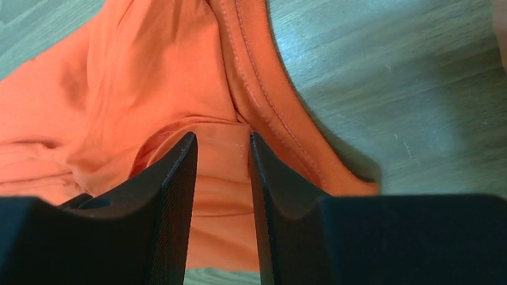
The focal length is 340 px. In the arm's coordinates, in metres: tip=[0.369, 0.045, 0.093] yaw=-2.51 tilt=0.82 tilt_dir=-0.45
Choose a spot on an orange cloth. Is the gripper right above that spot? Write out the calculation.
Orange cloth: pixel (176, 58)
Going straight down, the gripper lands at: (277, 107)
Gap right in the image: about -0.064 m
Gap up in the image: about 0.031 m
Image right, in the arm's axes = (cos(yaw), sin(yaw)) = (cos(-2.51), sin(-2.51)) = (-0.807, -0.590)
Image up, in the arm's axes = (-sin(yaw), cos(yaw)) = (0.590, -0.807)
Move = gap right * image right + gap up * image up = -0.064 * (-0.807, -0.590) + 0.031 * (0.590, -0.807) = (0.070, 0.013) m
Target = tip + move = (0.369, 0.045) + (0.070, 0.013) = (0.439, 0.058) m
Length of the move = sqrt(0.070^2 + 0.013^2) = 0.071 m
Lined up (within 0.02 m)? 0.071 >= 0.02, so no
